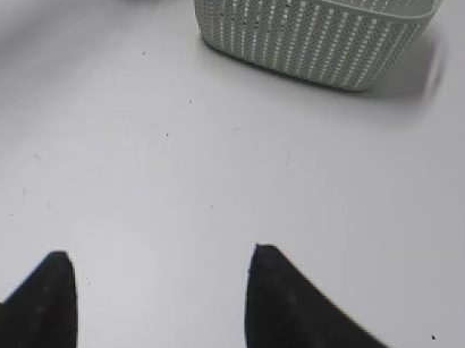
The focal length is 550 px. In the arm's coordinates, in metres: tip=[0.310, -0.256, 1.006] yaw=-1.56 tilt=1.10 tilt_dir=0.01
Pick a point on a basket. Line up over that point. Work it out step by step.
Basket: pixel (322, 3)
Where the gripper would land: below the image
Gap right in the image ≈ 0.124 m
Gap up in the image ≈ 0.306 m
Image right, in the arm's axes = (cos(yaw), sin(yaw)) = (cos(-1.56), sin(-1.56)) = (0.011, -1.000)
Image up, in the arm's axes = (-sin(yaw), cos(yaw)) = (1.000, 0.011)
Move = gap right × image right + gap up × image up = 0.124 × (0.011, -1.000) + 0.306 × (1.000, 0.011) = (0.307, -0.121) m
Target = tip + move = (0.310, -0.256) + (0.307, -0.121) = (0.617, -0.377) m
Distance to move = √(0.307² + (-0.121)²) = 0.330 m
Lined up before moving (within 0.02 m)? 0.330 ≥ 0.02, so no
